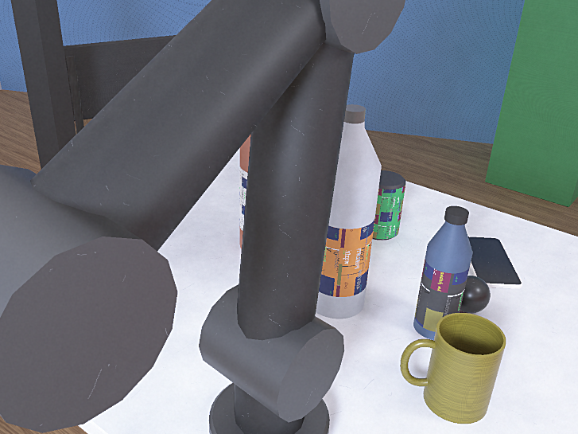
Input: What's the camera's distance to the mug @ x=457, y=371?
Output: 27.5 inches.
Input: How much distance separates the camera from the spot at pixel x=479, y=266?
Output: 40.5 inches.
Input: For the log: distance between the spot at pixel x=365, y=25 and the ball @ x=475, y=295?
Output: 21.4 inches.
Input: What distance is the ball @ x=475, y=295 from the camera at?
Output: 35.2 inches.
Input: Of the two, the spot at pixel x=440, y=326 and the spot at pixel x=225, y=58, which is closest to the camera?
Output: The spot at pixel x=225, y=58.
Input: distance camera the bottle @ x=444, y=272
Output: 32.0 inches.
